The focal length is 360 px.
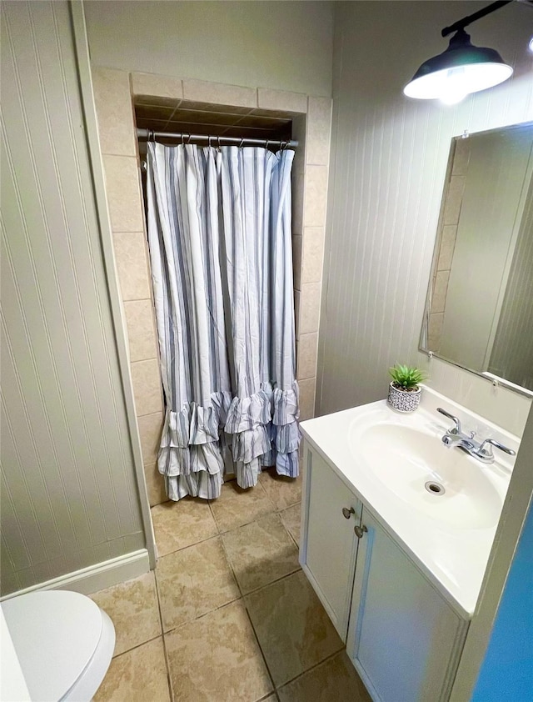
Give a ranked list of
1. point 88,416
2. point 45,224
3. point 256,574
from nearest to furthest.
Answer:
point 45,224 → point 88,416 → point 256,574

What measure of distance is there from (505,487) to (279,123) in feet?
5.77

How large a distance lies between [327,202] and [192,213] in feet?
2.15

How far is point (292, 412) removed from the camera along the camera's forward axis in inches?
78.0

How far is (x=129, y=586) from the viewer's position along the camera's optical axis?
1560 millimetres

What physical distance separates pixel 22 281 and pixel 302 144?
1.28 metres

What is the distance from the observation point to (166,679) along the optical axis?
125 cm

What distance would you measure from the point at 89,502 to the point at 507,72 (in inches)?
73.8

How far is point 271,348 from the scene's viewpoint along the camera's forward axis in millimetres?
1934

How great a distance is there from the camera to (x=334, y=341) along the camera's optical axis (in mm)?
1836

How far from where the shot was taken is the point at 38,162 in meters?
1.00

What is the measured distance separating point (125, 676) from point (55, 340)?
3.91 ft

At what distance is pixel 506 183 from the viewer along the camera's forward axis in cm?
101

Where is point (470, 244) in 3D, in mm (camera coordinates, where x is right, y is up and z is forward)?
(645, 336, 1139)

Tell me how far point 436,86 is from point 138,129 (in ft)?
3.74

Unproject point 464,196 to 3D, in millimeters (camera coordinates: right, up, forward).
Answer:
(620, 484, 1127)

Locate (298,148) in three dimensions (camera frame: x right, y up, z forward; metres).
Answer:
(0.15, 0.94, 1.67)

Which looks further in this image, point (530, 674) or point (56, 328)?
point (56, 328)

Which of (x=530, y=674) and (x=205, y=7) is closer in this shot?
(x=530, y=674)

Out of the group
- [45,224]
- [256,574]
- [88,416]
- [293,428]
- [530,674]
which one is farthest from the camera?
[293,428]

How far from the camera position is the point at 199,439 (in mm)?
1798

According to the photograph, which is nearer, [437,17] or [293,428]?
[437,17]

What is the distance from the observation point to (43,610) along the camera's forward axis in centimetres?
109
